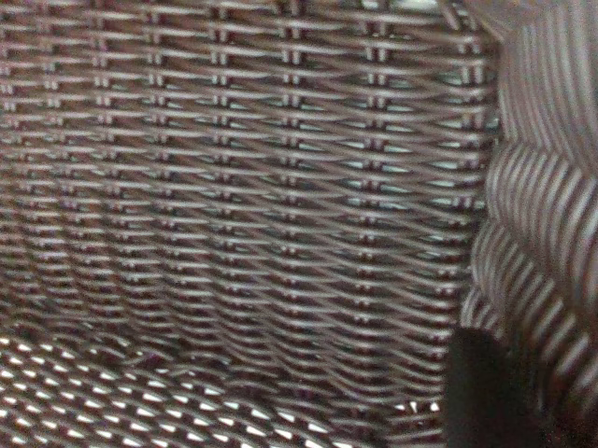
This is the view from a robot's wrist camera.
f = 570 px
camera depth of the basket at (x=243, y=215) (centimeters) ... 19.9
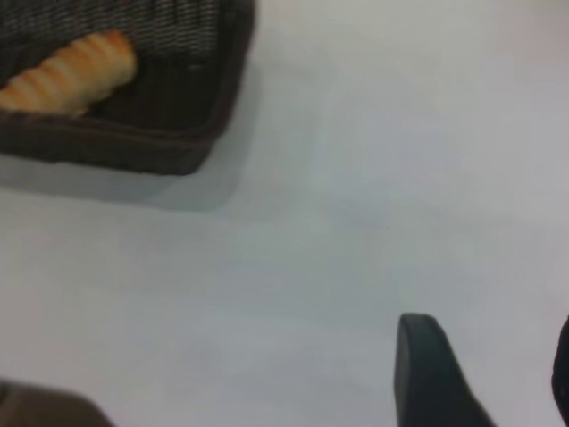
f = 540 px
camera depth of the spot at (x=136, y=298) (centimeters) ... 44.7
